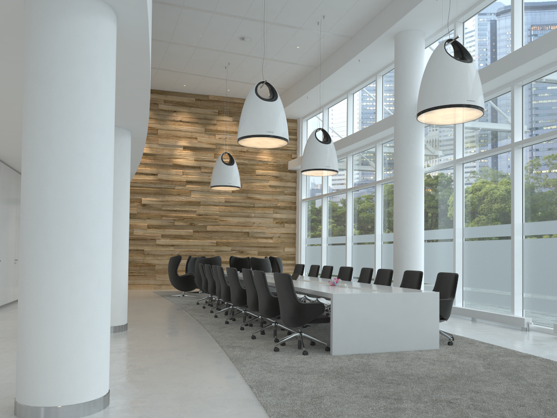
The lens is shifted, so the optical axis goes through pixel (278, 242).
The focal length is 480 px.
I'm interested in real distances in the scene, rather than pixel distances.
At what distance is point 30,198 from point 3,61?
7.42 feet

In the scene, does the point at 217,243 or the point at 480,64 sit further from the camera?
the point at 217,243

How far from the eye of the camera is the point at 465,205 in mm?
9850

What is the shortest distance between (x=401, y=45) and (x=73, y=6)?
8.69 m

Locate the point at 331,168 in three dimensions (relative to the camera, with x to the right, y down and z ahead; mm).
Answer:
(1186, -1642, 10789)

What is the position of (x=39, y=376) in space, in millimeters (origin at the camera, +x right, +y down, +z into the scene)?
(-1686, 948, 3403)

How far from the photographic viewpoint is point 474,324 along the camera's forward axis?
8.55m

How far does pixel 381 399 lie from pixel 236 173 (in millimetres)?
10462

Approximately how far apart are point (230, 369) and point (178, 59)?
36.4ft

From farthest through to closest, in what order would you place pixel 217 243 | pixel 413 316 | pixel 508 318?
pixel 217 243 > pixel 508 318 > pixel 413 316

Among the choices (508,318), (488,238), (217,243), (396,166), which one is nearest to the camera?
(508,318)

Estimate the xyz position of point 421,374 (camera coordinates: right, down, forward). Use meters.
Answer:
(1.43, 1.32, 4.81)

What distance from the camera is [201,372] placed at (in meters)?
4.87

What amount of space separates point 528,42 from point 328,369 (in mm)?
6979

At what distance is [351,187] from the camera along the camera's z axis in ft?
46.5

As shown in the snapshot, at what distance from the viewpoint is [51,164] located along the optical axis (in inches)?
135

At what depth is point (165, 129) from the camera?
16.3 metres

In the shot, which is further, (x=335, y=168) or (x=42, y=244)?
(x=335, y=168)

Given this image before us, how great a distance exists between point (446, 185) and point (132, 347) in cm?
745

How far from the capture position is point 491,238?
913 cm

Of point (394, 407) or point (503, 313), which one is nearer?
point (394, 407)

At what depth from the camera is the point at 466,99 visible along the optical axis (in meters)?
6.10

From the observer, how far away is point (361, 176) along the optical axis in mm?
13979
